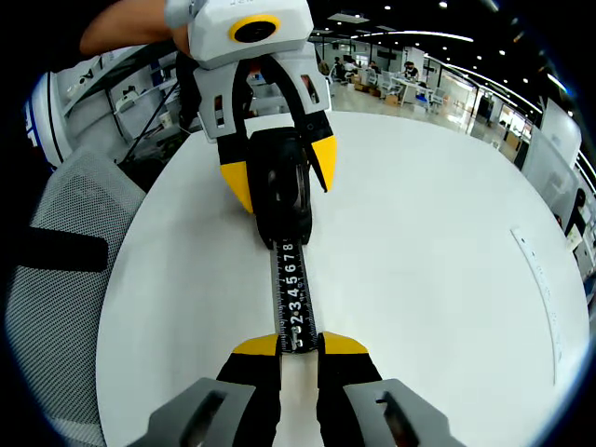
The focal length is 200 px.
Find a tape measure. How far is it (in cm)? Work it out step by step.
Location: (294, 306)
Edge pixels: (276, 298), (309, 294)
Span in the image = √((309 − 276)² + (298 − 294)²) = 33 px
True span ≈ 2.3 cm
Distance from the camera = focal length × true span / span in the image = 200 × 2.3 / 33 = 13.9 cm
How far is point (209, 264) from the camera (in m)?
0.16
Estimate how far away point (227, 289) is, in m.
0.15
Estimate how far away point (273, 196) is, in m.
0.14
